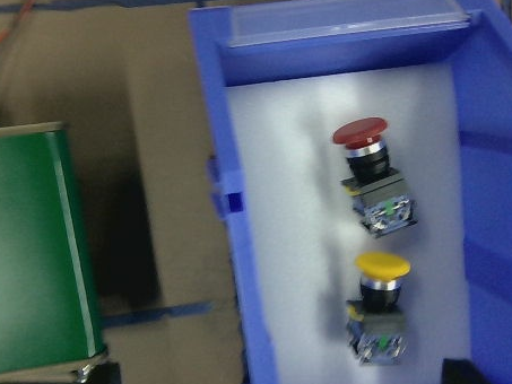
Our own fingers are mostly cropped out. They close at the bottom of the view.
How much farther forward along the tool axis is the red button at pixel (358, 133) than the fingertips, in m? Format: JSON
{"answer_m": 0.229}
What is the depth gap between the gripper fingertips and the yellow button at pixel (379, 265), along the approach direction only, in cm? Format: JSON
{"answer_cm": 24.0}
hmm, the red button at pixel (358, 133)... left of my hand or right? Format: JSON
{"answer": "right"}
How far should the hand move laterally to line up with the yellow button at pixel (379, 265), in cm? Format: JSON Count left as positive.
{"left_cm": -9.4}
